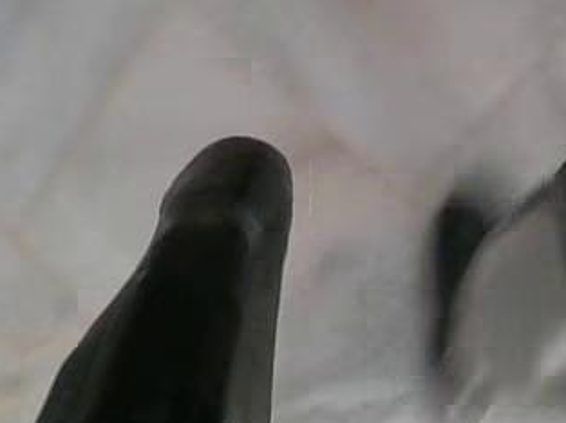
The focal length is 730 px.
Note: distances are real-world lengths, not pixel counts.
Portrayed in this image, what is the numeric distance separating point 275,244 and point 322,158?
0.53 m

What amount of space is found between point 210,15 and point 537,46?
274 millimetres

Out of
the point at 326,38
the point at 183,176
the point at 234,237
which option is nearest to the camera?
the point at 234,237

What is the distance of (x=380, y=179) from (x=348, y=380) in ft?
0.56

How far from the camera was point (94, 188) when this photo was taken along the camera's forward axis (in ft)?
2.09

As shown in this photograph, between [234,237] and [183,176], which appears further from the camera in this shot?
[183,176]

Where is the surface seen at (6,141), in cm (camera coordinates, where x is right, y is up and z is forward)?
(-23.1, 6.0, 64.1)

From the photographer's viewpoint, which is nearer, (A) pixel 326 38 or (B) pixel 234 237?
(B) pixel 234 237

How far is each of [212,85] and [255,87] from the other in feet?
0.12

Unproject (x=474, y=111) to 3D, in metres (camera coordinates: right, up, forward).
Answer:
(0.161, 0.084, 0.591)

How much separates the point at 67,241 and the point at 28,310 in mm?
69

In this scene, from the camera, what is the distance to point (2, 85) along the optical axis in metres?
0.64

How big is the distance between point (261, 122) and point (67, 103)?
0.16 m

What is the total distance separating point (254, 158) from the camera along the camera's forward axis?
9.5 cm

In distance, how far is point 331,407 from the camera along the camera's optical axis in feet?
2.07

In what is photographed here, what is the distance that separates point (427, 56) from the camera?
0.59 metres

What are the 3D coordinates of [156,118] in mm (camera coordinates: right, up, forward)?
(-104, 79, 622)

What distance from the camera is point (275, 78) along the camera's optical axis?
0.61 metres

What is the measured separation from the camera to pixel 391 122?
0.60m

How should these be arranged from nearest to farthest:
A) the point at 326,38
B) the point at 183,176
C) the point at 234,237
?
the point at 234,237 < the point at 183,176 < the point at 326,38

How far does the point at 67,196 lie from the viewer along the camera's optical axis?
0.64 metres

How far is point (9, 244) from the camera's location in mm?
652
